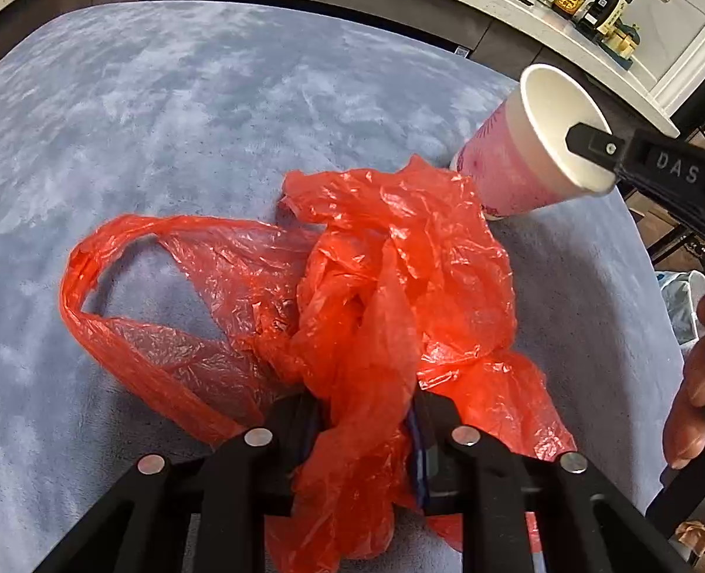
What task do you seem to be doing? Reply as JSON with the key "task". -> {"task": "gripping a crumpled plastic bag on a table"}
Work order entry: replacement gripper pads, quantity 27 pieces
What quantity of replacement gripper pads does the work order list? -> The work order lists 27 pieces.
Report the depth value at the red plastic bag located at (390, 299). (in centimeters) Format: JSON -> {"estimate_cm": 9.6}
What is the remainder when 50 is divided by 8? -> The remainder is 2.
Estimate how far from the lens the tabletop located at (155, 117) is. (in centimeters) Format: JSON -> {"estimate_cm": 17.5}
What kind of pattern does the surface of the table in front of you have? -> Mottled, cloudy blue-grey
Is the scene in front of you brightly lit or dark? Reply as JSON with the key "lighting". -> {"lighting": "brightly lit"}
